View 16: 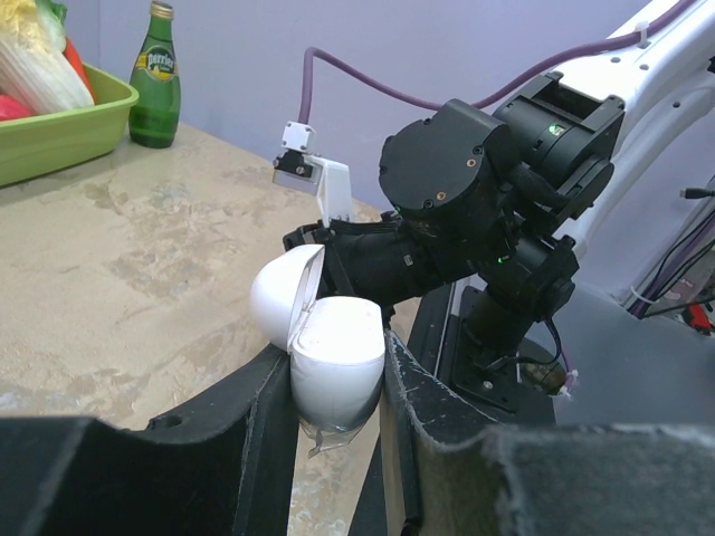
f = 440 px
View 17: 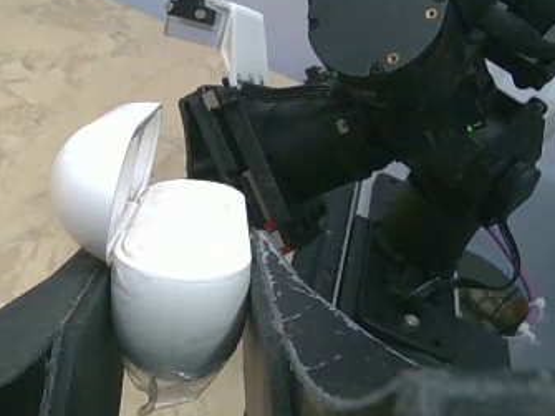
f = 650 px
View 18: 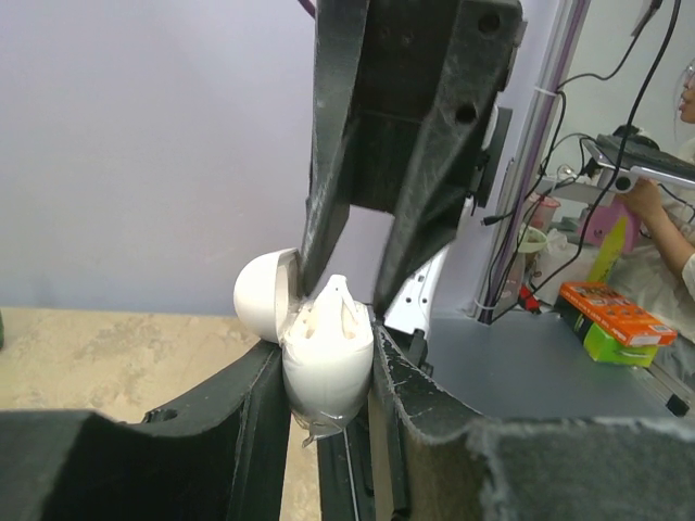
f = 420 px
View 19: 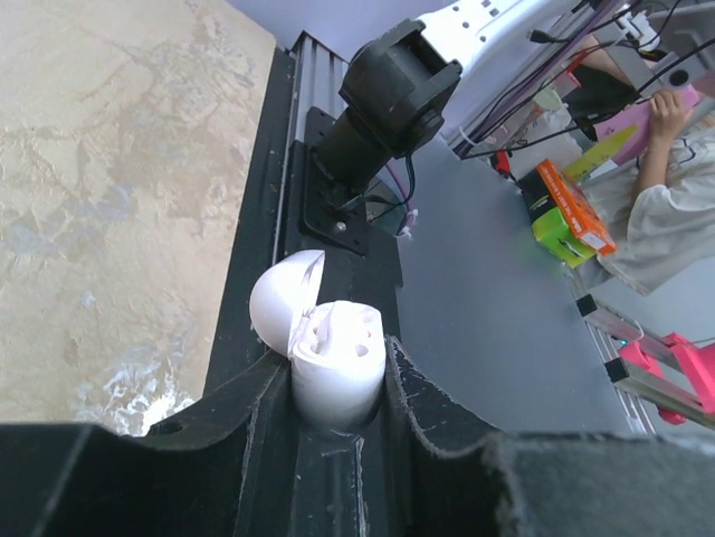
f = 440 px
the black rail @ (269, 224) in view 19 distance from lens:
35.9 cm.
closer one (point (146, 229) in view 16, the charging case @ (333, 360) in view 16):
The charging case @ (333, 360) in view 16.
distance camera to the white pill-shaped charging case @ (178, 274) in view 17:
10.2 cm.
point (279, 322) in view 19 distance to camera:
10.7 cm.
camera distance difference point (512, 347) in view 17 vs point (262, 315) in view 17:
38.3 cm.
